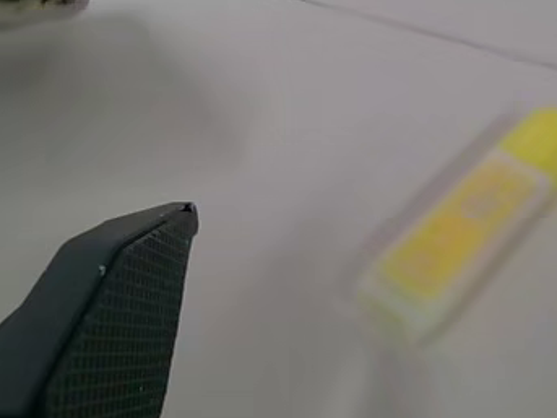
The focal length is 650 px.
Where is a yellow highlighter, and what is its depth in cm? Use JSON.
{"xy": [424, 274], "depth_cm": 17.9}
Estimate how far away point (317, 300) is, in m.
0.170
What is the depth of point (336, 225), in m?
0.191
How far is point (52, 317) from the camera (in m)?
0.063
